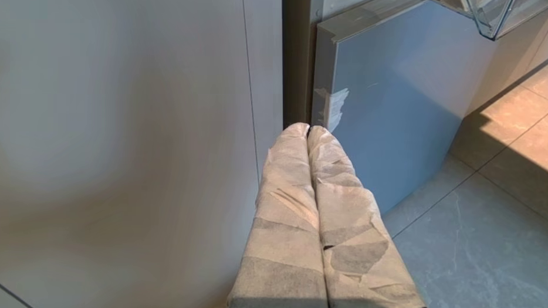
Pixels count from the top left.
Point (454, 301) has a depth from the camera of 1096 millimeters.
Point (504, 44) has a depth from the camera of 1227 millimeters.
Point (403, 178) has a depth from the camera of 1148 millimeters.
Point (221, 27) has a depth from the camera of 527 millimeters.
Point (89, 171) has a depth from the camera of 530 millimeters.
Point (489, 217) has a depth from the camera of 1273 millimeters.
